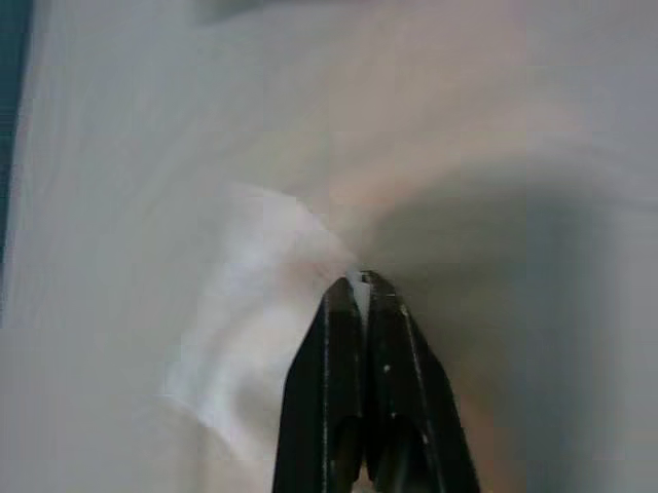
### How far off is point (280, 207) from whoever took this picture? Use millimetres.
About 131 millimetres

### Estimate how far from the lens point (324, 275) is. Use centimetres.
About 11.1 centimetres

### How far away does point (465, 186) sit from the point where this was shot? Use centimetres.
About 10.2 centimetres

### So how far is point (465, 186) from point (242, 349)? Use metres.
About 0.078 metres

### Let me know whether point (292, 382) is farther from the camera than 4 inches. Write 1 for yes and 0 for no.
0

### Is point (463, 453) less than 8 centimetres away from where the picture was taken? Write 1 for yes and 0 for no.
1

